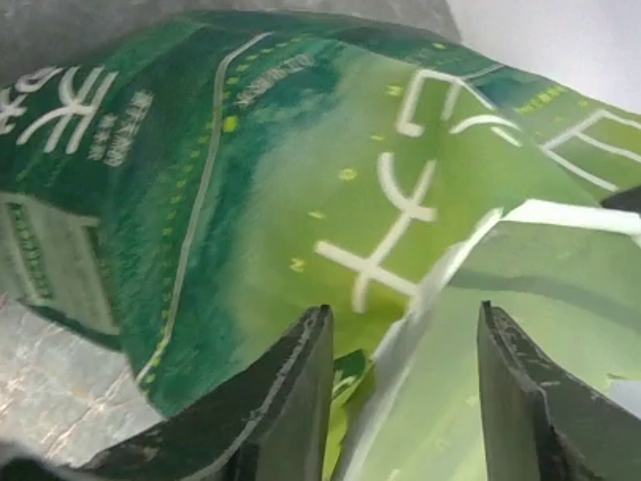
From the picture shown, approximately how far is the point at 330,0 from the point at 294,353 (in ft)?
1.240

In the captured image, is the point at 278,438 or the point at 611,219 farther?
the point at 611,219

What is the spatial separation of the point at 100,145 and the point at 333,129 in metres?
0.080

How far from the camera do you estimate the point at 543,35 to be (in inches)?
23.24

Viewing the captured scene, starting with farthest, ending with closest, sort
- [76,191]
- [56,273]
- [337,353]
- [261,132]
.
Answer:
[56,273]
[76,191]
[261,132]
[337,353]

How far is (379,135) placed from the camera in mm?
176

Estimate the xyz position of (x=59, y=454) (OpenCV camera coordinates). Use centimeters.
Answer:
(-11.3, 9.4, 31.9)

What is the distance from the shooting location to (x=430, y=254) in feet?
0.525

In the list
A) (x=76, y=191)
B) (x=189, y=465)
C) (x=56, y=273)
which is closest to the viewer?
(x=189, y=465)

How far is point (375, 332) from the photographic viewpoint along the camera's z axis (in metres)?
0.161

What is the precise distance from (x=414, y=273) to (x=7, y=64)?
0.720 ft

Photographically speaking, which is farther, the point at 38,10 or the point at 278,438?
the point at 38,10

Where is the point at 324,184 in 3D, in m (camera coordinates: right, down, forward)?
(0.002, -0.014, 0.173)

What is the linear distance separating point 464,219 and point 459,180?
0.035 ft

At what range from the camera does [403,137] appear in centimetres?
17.4

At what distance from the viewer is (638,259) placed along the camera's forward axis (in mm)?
191

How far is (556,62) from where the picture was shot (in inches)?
23.77

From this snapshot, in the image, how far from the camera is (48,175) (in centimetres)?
22.8

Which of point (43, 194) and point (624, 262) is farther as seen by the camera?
point (43, 194)

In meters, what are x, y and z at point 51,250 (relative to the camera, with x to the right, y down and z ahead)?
(-0.086, 0.003, 0.234)

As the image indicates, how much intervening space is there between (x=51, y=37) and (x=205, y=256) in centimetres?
18.0

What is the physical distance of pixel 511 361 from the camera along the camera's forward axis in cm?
10.6

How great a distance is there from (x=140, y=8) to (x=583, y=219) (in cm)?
25.2
